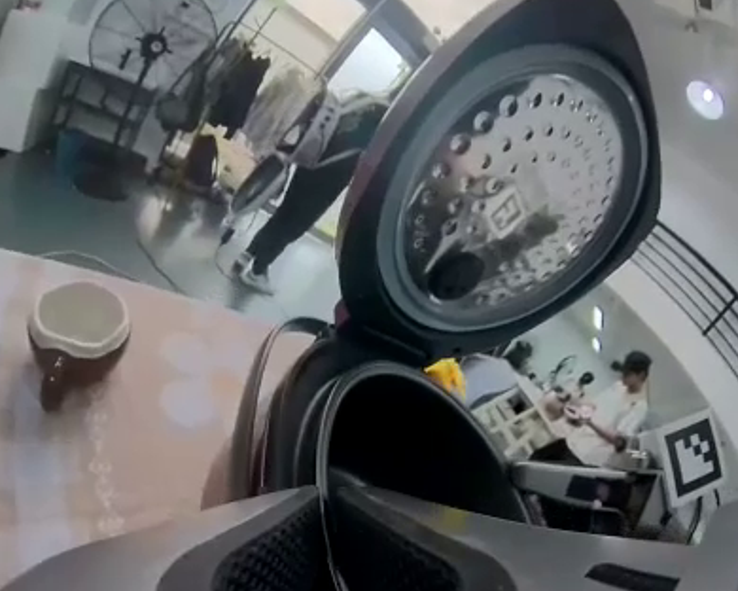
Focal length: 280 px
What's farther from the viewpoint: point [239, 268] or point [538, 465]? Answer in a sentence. Point [239, 268] is the farther one.
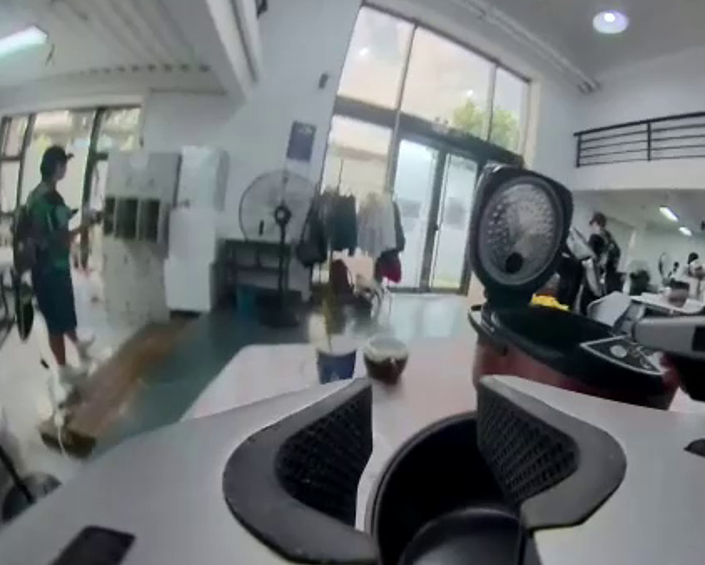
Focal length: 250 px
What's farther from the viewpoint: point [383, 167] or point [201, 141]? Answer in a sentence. Point [383, 167] is the farther one.
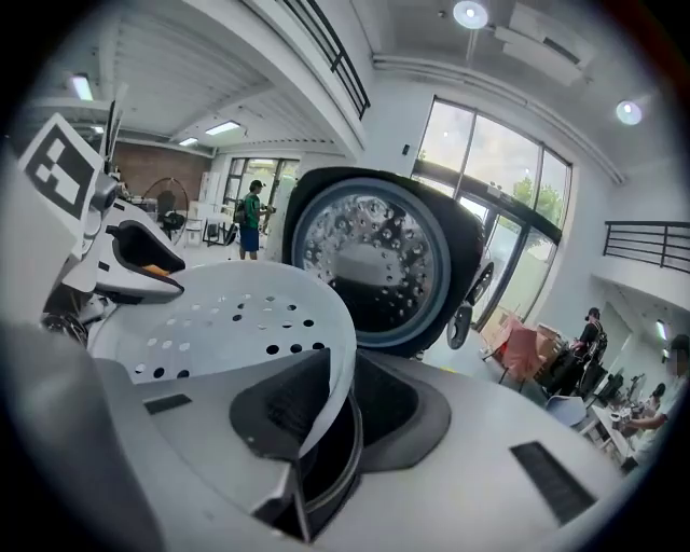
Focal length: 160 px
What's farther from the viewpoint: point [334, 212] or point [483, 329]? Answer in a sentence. Point [483, 329] is the farther one.
